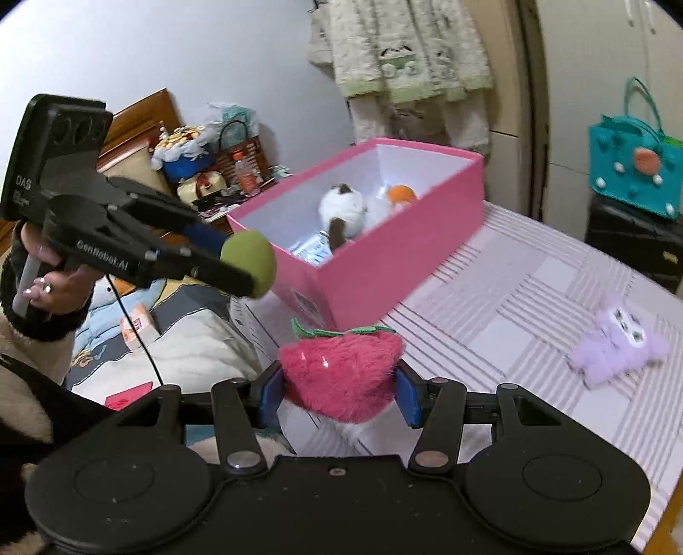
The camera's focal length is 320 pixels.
Point (557,375) lies at a distance from the pink plush strawberry at pixel (342,372) of about 225 mm.
Between the pink plush strawberry at pixel (342,372) and point (87,138), the one that lies farther from the camera is point (87,138).
Comparing how far point (557,375) and point (158,59) are from the camera, the farther is point (158,59).
In this image, the depth of point (439,426) is roughly 74 mm.
Relative to the camera, point (276,59) sits at a depth of 1095 mm.
Looking through the camera, point (390,184) is about 512 mm away.
In camera coordinates, point (367,435) has a depth of 242 mm.
